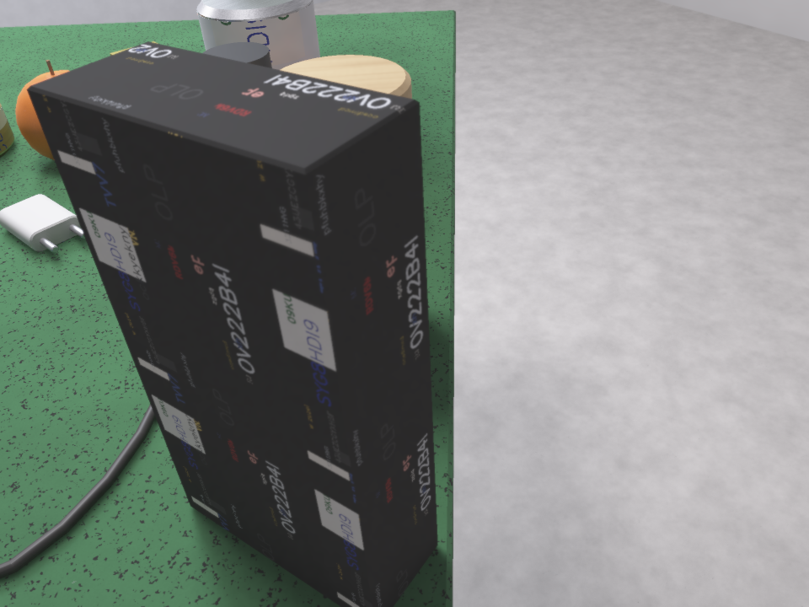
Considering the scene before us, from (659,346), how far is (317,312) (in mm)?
1344

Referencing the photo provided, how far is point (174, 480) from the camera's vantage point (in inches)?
11.26

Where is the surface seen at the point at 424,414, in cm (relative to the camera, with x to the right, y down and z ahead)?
(0.6, 3.3, 20.8)

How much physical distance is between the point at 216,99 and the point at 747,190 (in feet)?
6.340

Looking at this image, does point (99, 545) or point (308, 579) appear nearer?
point (308, 579)

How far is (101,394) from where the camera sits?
328 mm

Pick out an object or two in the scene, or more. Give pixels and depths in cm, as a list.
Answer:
- plug [40,222]: 42.7 cm

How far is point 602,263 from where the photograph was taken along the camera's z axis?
161.5 cm

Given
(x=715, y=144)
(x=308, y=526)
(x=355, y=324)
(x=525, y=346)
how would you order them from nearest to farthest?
(x=355, y=324) → (x=308, y=526) → (x=525, y=346) → (x=715, y=144)

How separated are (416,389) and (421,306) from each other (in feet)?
0.089

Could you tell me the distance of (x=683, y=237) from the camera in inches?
66.18

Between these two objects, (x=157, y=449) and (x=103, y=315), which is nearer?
(x=157, y=449)

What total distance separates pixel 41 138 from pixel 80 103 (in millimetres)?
377

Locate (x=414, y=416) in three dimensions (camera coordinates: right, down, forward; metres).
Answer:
(0.003, 0.032, 0.203)

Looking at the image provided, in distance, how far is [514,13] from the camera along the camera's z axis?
10.273 ft

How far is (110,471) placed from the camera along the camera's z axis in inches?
11.21

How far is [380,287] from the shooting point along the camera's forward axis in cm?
16.4

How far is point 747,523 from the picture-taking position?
42.05 inches
